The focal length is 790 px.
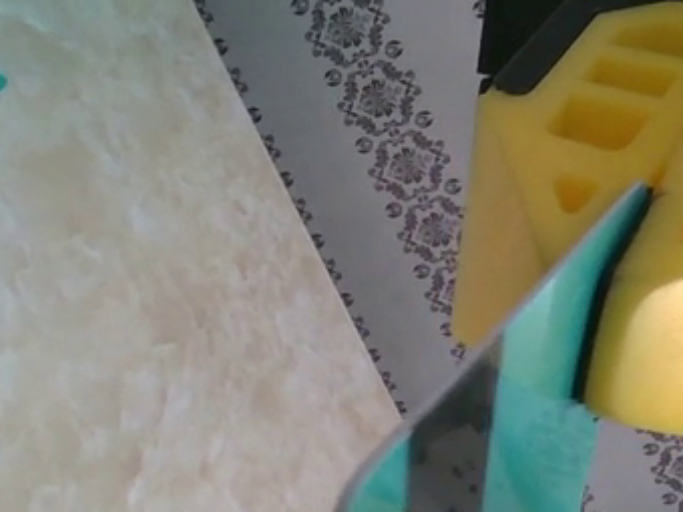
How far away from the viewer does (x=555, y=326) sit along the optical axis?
7.1cm

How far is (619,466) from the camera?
66.8 centimetres

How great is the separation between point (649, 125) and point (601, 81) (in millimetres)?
16

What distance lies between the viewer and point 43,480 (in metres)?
0.32

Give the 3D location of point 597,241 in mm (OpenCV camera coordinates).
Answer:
(24, -1, 72)

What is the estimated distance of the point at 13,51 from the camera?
40.7cm

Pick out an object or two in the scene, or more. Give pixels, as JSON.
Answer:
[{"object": "credit card", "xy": [493, 440]}]

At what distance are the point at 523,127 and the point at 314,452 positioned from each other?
44.6cm

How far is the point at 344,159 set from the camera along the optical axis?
0.69 metres

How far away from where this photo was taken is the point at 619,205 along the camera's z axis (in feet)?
0.25

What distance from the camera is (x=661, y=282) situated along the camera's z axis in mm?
72

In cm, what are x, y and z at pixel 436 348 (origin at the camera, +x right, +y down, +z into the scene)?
(8.8, 8.5, 72.0)

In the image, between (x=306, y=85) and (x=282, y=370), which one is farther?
(x=306, y=85)

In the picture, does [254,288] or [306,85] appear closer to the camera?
[254,288]

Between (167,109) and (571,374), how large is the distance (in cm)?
46.4

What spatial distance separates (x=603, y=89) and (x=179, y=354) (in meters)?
0.36

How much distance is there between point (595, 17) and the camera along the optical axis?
0.373 ft

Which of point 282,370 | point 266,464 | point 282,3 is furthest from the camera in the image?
point 282,3
